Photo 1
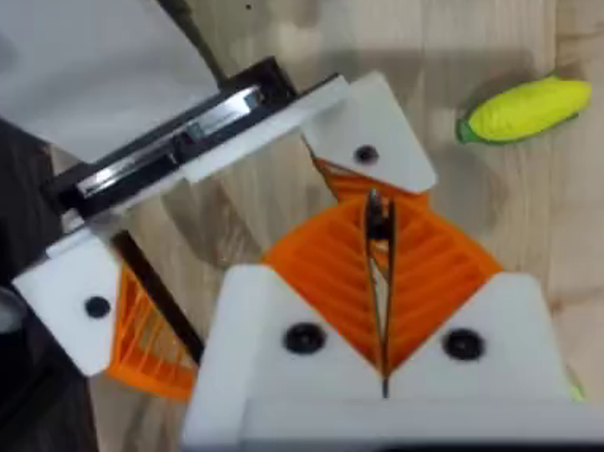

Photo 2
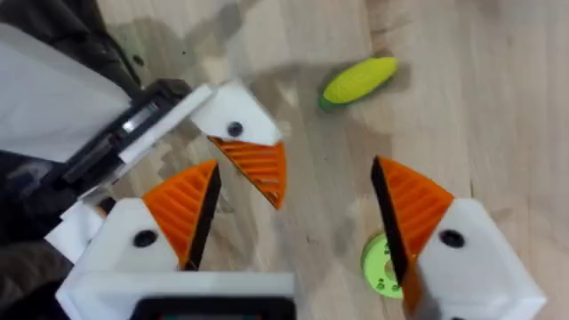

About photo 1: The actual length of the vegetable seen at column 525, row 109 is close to four inches.
